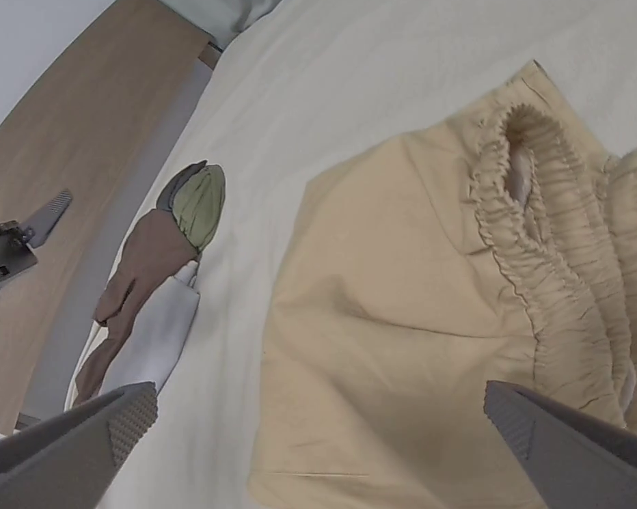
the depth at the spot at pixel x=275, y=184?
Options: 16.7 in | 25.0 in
16.7 in
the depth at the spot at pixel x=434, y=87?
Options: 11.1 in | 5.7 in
11.1 in
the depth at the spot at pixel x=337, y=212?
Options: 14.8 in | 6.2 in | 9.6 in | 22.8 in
9.6 in
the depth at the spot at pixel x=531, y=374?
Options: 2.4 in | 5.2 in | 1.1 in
5.2 in
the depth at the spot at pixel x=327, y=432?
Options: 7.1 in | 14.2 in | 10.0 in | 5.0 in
7.1 in
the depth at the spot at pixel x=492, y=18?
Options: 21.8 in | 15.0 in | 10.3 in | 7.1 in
10.3 in
